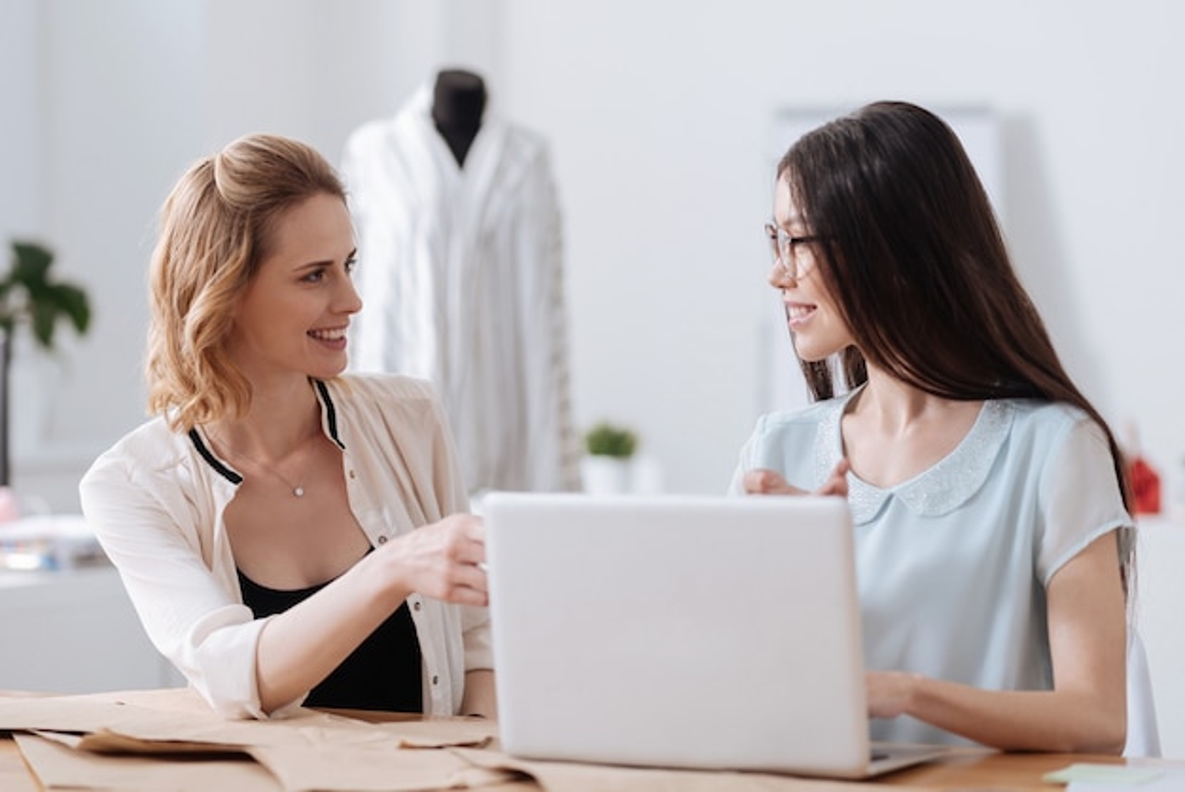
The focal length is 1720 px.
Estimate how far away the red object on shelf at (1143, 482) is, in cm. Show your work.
Edges: (1141, 456), (1147, 515)
Real span ≈ 13.9 cm
Span in pixels = √((1147 - 1141)² + (515 - 456)²) = 59 px
Depth = focal length · real span / span in pixels = 1720 · 13.9 / 59 = 405.2 cm
